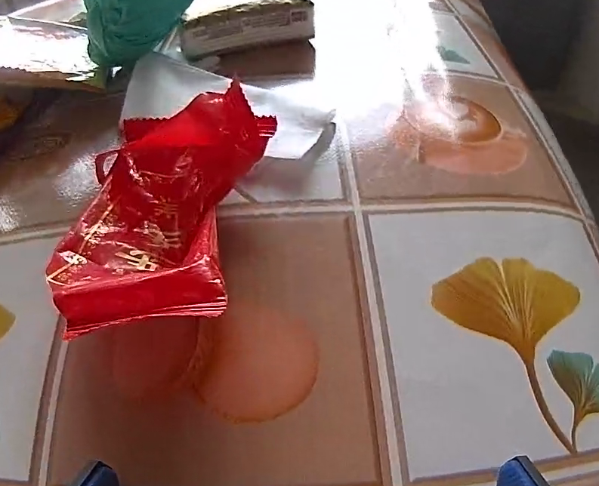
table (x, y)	(450, 328)
